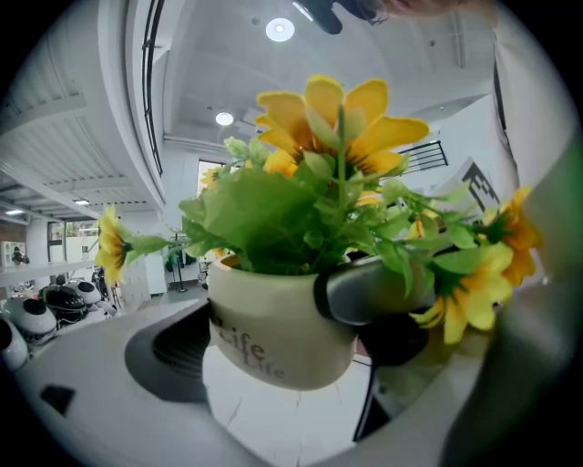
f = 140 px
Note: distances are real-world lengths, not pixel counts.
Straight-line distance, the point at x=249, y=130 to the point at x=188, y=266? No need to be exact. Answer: approx 475 centimetres
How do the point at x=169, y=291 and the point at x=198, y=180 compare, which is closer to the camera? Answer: the point at x=169, y=291
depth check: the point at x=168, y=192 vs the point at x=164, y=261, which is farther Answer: The more distant is the point at x=168, y=192.
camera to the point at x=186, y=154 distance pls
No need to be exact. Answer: I'd say 358 centimetres.
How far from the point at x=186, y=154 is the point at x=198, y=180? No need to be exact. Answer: I'd say 103 centimetres.
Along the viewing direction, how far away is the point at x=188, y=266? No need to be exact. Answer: The depth is 340 centimetres.
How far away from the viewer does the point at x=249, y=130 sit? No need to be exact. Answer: Maybe 392 centimetres.
